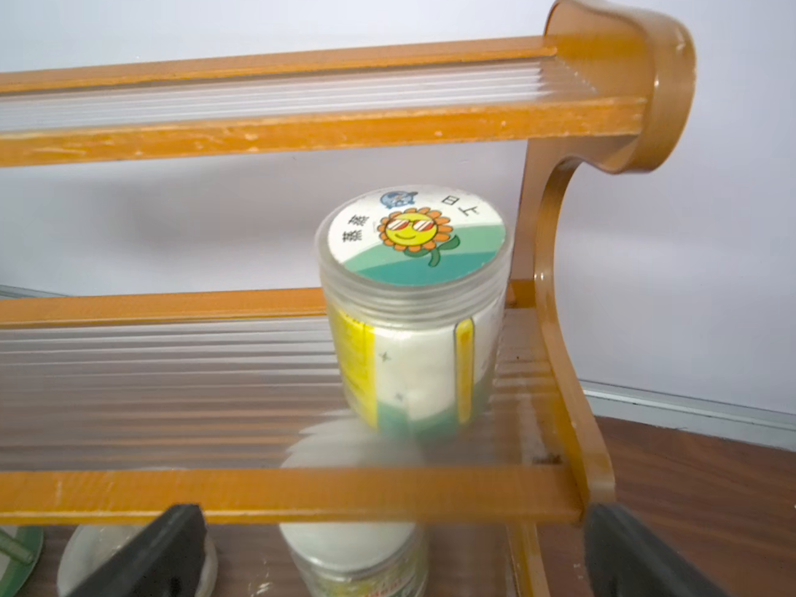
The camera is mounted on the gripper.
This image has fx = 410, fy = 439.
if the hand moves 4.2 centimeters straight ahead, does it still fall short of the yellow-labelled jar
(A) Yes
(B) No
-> A
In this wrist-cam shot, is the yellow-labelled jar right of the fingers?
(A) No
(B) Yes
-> B
